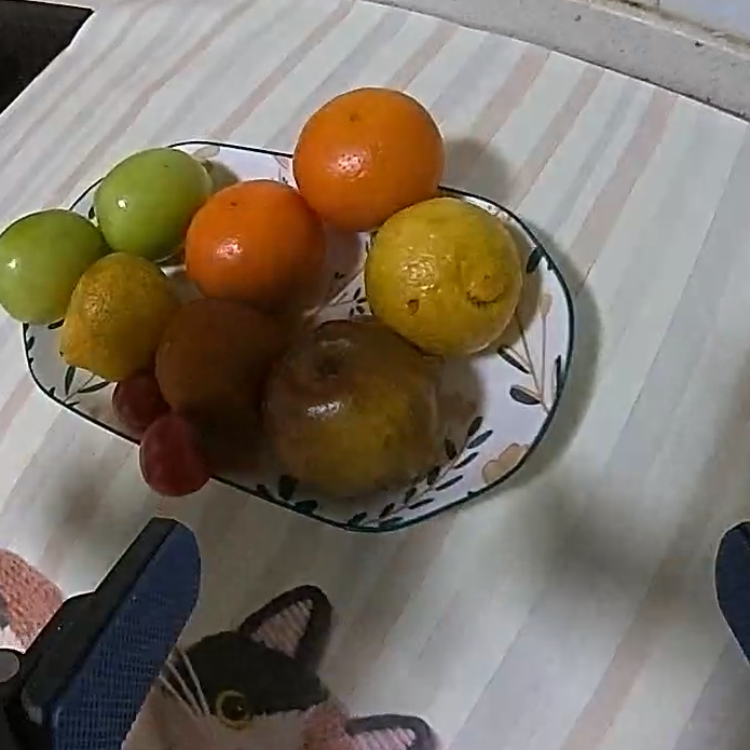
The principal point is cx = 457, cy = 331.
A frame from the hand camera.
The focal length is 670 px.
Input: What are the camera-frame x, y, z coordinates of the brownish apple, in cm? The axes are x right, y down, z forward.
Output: (-3.5, 2.4, 22.1)
